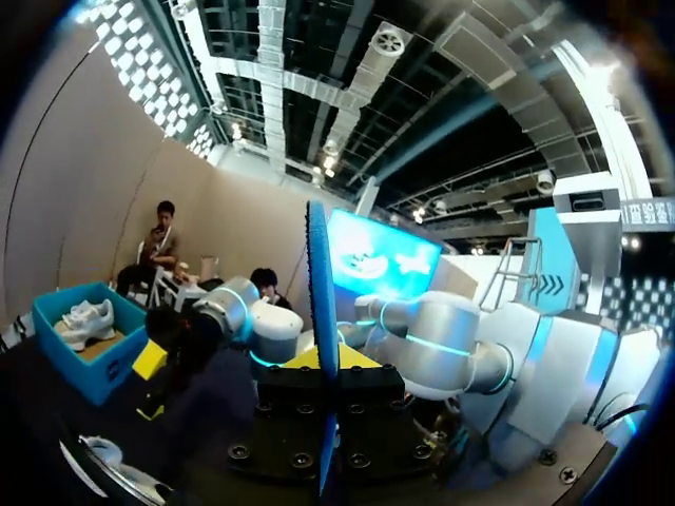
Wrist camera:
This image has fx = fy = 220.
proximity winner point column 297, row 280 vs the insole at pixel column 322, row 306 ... insole at pixel column 322, row 306
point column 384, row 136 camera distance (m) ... 5.06
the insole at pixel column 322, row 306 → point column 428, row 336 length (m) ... 0.29
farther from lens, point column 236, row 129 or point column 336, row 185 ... point column 336, row 185
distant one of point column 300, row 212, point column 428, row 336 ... point column 300, row 212
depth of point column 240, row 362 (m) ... 0.83
